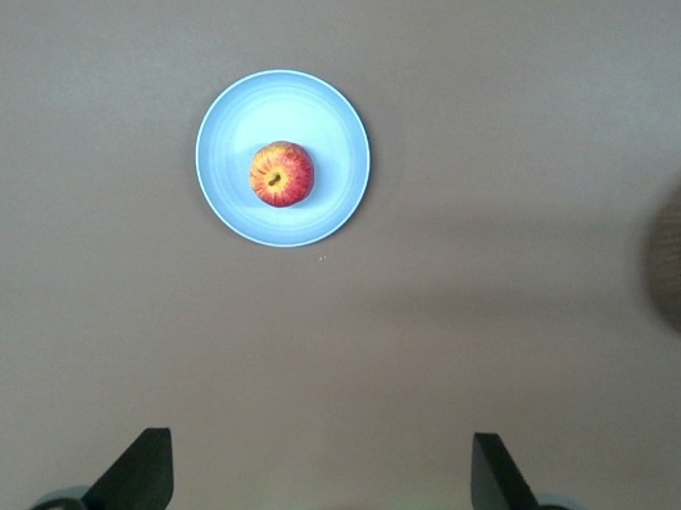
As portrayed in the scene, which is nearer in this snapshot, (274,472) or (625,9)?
(625,9)

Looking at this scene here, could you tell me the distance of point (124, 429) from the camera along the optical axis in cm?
69.2

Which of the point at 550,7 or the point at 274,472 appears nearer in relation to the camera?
the point at 550,7

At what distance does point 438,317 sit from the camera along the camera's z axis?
645mm

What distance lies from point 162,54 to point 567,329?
593 mm

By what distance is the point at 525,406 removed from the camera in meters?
0.667

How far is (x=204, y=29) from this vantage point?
58.2 cm

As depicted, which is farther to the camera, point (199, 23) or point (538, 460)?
point (538, 460)

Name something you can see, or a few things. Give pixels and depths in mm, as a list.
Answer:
- red apple (281, 172): 552 mm
- pale blue plate (326, 112): 587 mm

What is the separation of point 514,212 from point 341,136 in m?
0.228

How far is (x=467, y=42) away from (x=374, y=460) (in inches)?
21.42

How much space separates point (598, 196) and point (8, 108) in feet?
2.321

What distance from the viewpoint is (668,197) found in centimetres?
60.4

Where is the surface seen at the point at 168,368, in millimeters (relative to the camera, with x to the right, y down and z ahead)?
(-225, 150, 671)

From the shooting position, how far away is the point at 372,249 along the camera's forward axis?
2.063 feet

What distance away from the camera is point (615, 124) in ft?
1.932

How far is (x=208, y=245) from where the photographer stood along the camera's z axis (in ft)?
2.081

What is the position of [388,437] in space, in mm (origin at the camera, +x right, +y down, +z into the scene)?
(65, 247, 682)
